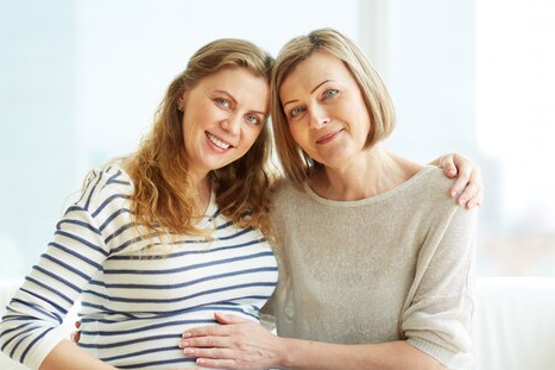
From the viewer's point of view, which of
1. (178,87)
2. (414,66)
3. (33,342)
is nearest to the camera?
(33,342)

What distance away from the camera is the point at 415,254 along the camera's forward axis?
6.70 ft

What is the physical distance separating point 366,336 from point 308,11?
189 centimetres

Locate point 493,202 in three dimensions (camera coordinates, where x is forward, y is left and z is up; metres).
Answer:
(3.64, -0.88, -0.07)

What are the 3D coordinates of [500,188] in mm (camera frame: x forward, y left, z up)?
(3633, -908, -15)

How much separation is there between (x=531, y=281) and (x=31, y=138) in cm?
207

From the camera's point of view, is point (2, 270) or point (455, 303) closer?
point (455, 303)

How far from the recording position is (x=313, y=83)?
2.04 metres

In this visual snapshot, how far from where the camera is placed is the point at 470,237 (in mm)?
2023

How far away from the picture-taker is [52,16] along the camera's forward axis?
12.0 ft

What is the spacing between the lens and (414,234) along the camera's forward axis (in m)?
2.04

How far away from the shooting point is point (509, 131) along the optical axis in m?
3.61

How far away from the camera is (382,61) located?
140 inches

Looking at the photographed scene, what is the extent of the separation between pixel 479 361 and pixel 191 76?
47.4 inches

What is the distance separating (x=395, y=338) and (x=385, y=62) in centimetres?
172

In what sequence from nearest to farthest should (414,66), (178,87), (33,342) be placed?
(33,342) → (178,87) → (414,66)

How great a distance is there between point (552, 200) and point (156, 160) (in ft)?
6.89

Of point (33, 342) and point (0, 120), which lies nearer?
point (33, 342)

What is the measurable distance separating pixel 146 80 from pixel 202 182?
158cm

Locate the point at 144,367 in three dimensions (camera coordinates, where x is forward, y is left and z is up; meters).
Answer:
(1.89, 0.28, -0.39)

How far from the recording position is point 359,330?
207 centimetres

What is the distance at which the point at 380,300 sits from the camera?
6.71ft

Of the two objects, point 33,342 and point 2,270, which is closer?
point 33,342
